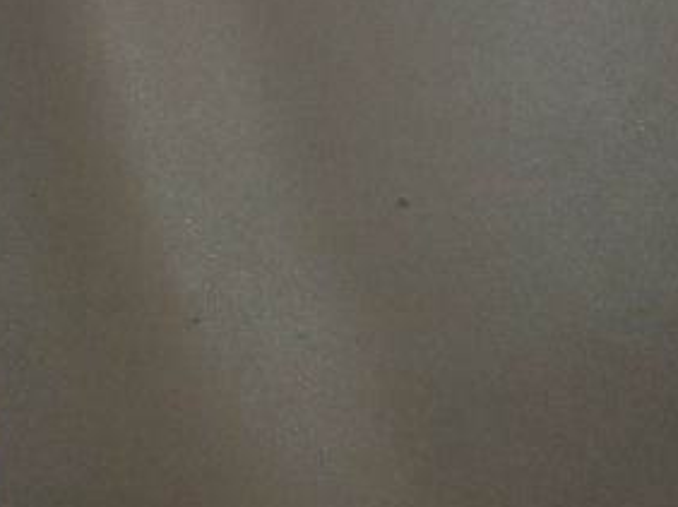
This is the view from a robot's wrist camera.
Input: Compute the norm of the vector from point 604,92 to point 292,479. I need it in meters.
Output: 0.137 m.
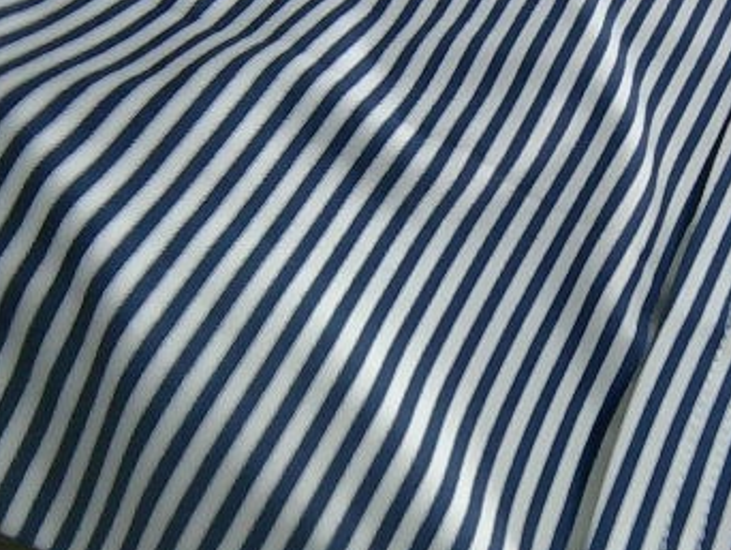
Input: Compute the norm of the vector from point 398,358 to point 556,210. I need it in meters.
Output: 0.048 m.
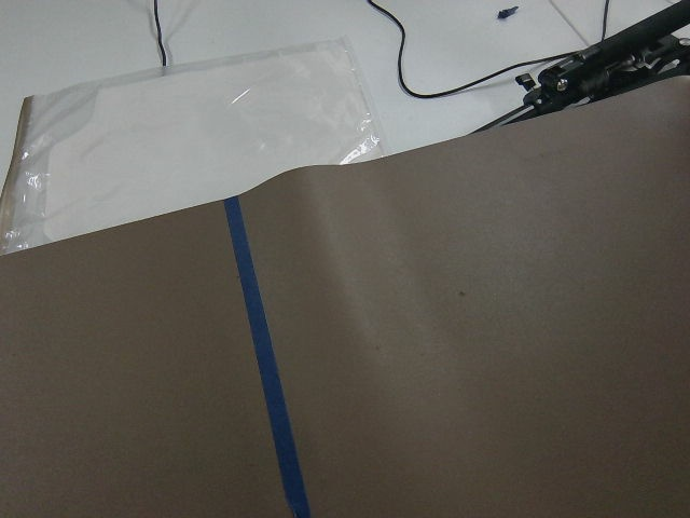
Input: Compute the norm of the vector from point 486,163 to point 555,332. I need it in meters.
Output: 0.128 m.
